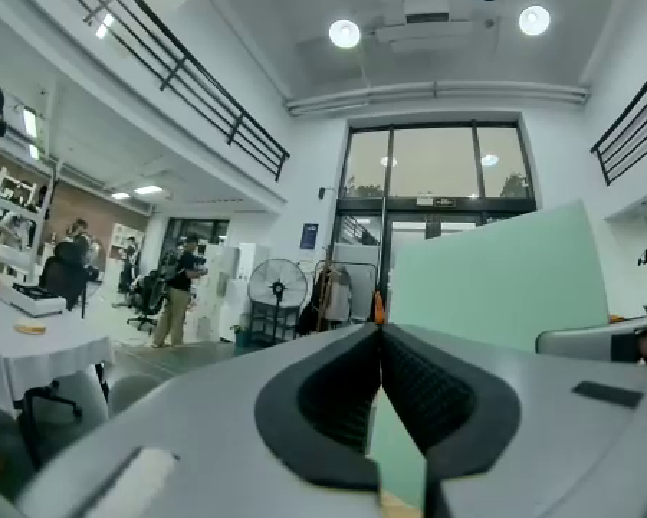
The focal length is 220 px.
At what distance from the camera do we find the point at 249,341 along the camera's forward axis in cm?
340.1

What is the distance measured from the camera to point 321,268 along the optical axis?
134.56 inches

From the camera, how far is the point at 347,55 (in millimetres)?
3124

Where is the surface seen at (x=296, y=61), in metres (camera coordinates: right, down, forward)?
(-0.785, -4.069, 3.490)

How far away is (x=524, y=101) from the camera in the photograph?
2.157 metres

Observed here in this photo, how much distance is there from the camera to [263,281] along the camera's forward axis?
3.355 metres

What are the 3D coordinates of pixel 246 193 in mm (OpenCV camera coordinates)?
(-1224, -979, 3292)

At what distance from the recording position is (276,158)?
13.073 feet

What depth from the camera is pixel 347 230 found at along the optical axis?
147.12 inches

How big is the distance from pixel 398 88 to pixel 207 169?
330.2 cm

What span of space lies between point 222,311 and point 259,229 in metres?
1.591

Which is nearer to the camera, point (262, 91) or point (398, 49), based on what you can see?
point (398, 49)

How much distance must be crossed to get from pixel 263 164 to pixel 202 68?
6.086ft

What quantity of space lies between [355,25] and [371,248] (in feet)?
11.636

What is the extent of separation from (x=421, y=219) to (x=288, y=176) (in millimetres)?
2660

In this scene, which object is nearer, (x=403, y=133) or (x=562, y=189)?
(x=562, y=189)

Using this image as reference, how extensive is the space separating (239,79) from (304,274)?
339.0 cm

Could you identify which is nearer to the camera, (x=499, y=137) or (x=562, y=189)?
(x=562, y=189)

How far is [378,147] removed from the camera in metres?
3.715

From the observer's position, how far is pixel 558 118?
72.52 inches

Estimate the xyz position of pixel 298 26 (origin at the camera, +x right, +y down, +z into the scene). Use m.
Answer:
(-0.738, -4.175, 2.693)
